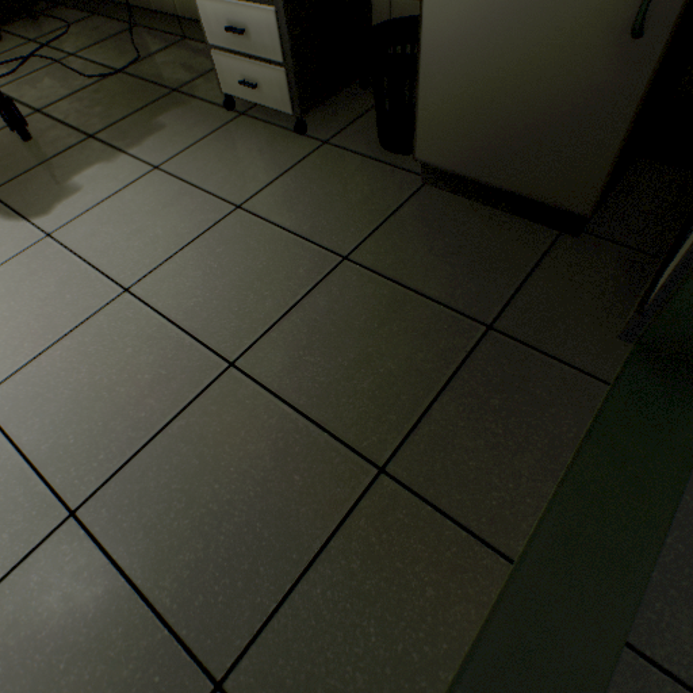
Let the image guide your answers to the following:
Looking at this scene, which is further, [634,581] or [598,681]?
[634,581]

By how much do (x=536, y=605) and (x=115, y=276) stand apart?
1465 mm

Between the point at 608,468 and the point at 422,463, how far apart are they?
38cm

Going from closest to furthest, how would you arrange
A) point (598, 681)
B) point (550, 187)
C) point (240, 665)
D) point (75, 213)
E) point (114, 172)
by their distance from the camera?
1. point (598, 681)
2. point (240, 665)
3. point (550, 187)
4. point (75, 213)
5. point (114, 172)

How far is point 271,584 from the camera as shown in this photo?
0.85m

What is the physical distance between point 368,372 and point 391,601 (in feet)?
1.72

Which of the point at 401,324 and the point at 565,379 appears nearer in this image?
the point at 565,379

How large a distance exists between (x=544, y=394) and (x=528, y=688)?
0.59m

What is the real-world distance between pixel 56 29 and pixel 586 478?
13.2ft

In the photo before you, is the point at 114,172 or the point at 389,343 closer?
the point at 389,343

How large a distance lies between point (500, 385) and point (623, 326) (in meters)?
0.34

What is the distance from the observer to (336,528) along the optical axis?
900 mm

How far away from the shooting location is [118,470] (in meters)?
1.02

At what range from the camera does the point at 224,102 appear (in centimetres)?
202

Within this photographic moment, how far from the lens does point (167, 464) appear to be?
40.0 inches

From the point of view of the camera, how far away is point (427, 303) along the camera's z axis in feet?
4.11

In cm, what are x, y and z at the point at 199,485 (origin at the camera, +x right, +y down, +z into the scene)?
(-34, 32, 98)

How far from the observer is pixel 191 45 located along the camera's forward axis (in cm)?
258

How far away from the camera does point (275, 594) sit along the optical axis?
83 centimetres

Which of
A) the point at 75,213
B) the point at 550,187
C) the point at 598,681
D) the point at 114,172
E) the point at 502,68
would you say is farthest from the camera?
the point at 114,172

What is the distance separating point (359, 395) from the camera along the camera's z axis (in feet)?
3.57

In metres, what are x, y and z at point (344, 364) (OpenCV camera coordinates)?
(-0.01, 0.05, 1.15)

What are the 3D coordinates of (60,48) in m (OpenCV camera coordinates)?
(-1.79, -1.86, 2.75)
